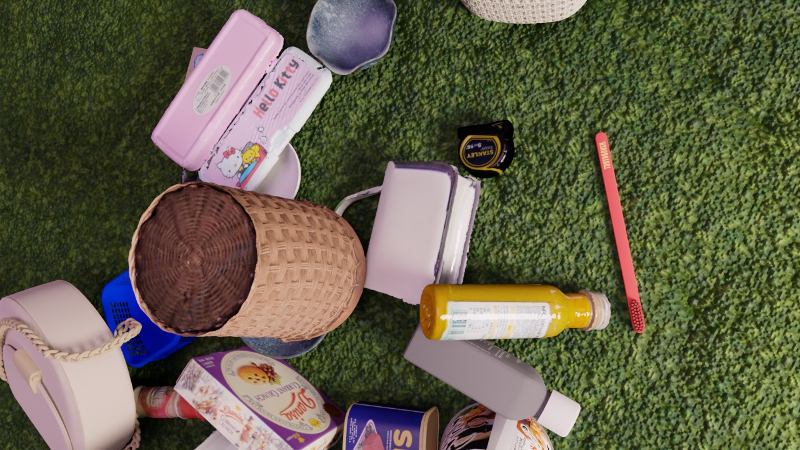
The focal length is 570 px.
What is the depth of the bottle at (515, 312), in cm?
56.2
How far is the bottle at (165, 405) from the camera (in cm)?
71.2
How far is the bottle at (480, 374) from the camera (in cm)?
58.5
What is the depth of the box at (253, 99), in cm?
68.4
